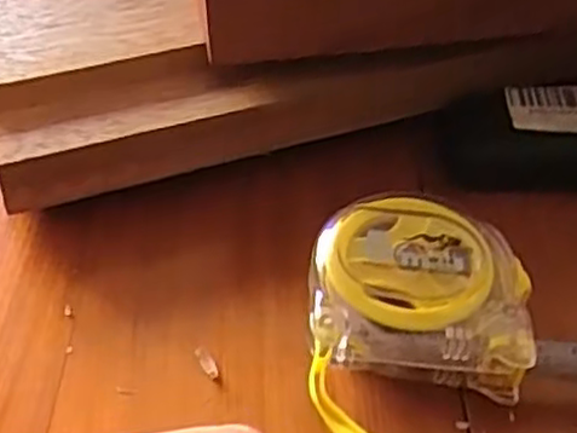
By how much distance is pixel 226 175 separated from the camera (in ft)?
1.159

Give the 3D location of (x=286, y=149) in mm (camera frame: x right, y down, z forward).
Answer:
(-1, -29, 359)

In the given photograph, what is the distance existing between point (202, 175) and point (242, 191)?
20 millimetres

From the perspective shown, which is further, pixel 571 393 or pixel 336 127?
pixel 336 127

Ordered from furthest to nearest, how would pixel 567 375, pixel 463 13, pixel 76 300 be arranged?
pixel 463 13 → pixel 76 300 → pixel 567 375

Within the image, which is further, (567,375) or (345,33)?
(345,33)

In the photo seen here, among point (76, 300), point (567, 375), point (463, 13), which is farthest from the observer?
point (463, 13)

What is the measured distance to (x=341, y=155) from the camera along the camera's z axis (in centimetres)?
36.7

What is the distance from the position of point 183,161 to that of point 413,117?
10.7 cm

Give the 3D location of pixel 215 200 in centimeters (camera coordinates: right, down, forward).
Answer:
(-3.1, -0.7, 35.7)

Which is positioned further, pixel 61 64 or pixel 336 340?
pixel 61 64

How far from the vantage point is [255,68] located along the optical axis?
34.6 cm

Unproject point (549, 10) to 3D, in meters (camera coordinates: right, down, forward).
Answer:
(0.108, -0.086, 0.348)

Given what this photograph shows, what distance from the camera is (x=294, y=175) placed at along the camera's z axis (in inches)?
14.33

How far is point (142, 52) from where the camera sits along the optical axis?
358 millimetres

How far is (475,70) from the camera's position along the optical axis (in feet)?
1.203

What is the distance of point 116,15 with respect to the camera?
1.201 ft

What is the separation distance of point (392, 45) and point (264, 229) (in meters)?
0.097

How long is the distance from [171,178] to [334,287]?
10.4 cm

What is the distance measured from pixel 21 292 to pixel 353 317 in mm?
129

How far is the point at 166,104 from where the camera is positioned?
34.0cm

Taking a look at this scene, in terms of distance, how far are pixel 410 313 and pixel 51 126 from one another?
0.529 feet

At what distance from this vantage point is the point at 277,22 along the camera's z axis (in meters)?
0.337
